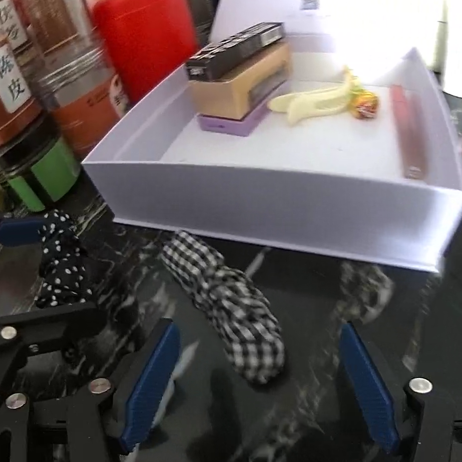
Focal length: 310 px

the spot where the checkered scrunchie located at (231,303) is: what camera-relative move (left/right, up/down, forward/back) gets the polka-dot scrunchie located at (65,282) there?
8.4 cm right, 0.5 cm down and 0.2 cm back
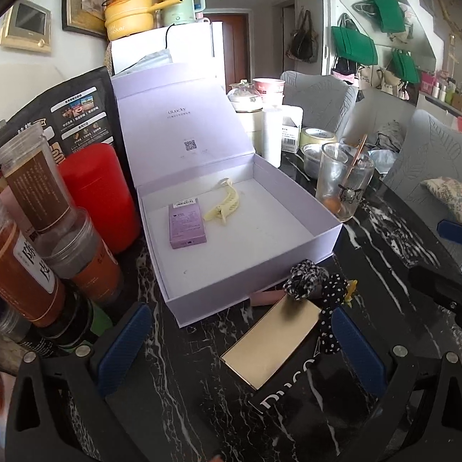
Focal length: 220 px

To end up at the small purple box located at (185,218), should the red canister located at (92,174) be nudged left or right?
right
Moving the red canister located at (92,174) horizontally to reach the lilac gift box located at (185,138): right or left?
right
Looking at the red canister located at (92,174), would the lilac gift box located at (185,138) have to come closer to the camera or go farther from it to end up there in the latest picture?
closer
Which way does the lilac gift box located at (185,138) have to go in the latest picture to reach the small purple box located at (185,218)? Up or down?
down
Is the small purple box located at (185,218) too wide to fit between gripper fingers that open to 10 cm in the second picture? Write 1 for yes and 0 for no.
0
